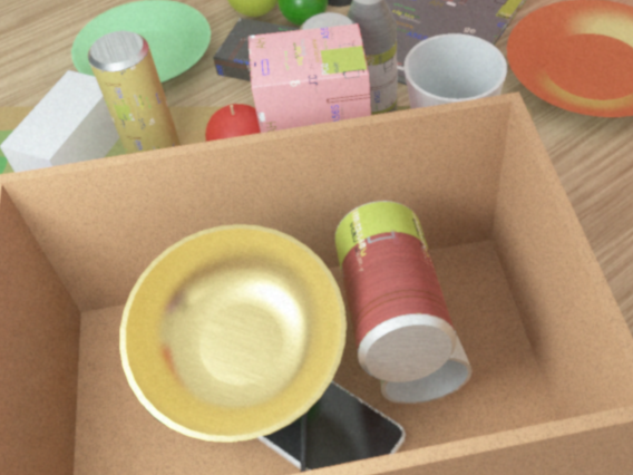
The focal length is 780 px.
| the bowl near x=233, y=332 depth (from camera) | 0.54 m. |
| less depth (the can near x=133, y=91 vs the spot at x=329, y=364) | The spot at x=329, y=364. |
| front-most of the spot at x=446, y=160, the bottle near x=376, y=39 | The spot at x=446, y=160. |
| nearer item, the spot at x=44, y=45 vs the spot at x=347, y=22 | The spot at x=347, y=22. |
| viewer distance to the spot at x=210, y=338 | 0.54 m. |
